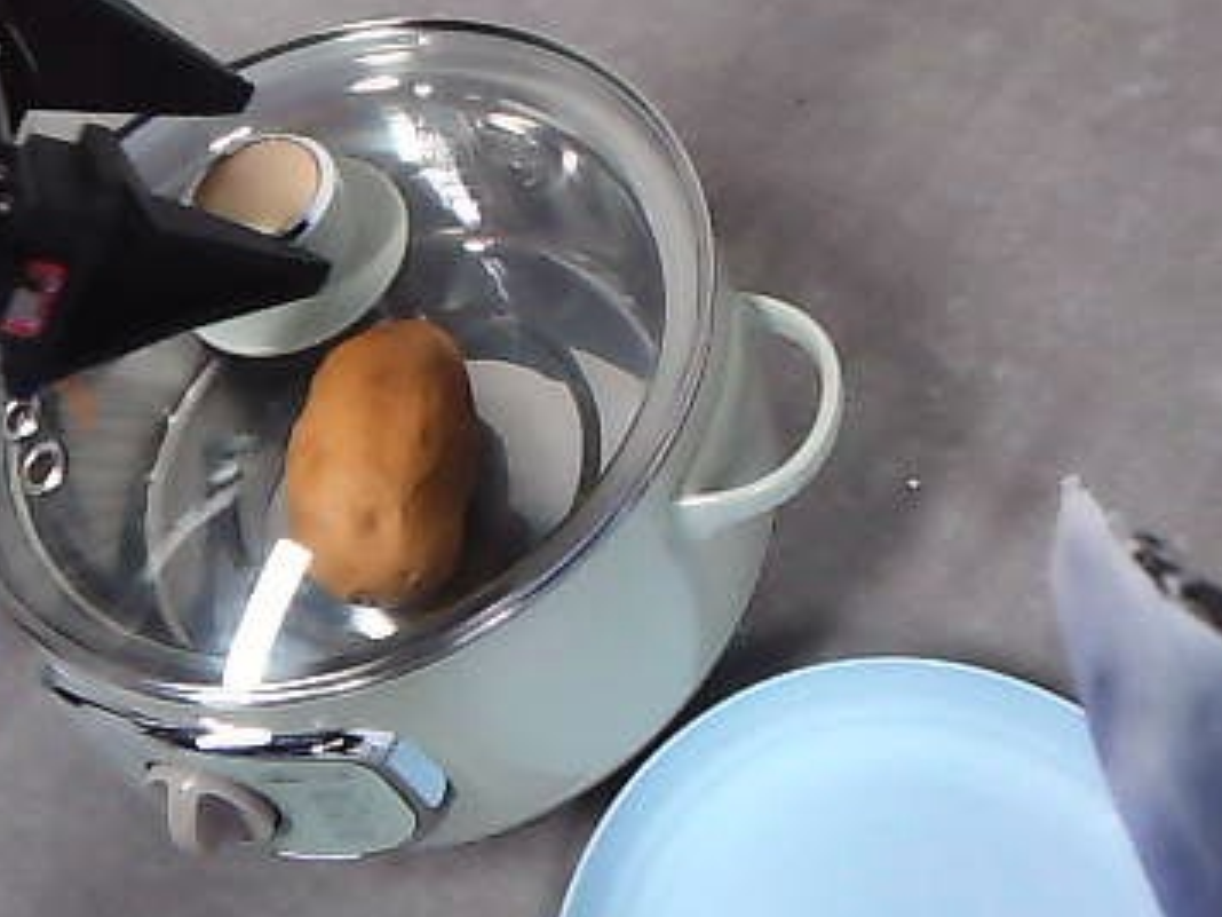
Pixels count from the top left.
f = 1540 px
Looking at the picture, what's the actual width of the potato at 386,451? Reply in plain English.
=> Something like 60mm.
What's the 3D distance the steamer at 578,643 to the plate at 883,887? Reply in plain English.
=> Just about 127mm.
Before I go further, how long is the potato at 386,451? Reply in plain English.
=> around 91mm
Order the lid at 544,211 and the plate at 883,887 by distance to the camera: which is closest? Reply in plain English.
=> It looks like the plate is nearer.
